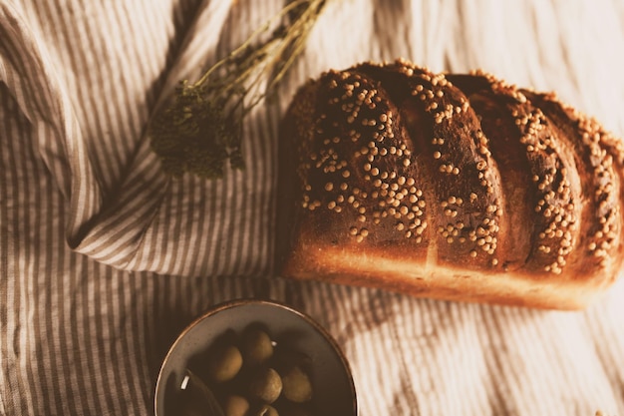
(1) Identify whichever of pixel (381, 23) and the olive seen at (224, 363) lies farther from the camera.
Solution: pixel (381, 23)
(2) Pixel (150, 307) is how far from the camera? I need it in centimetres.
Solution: 48.3
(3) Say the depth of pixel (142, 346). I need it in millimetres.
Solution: 474
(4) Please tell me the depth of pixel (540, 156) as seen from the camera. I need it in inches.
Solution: 17.7
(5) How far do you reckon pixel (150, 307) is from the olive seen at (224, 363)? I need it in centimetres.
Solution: 6.4
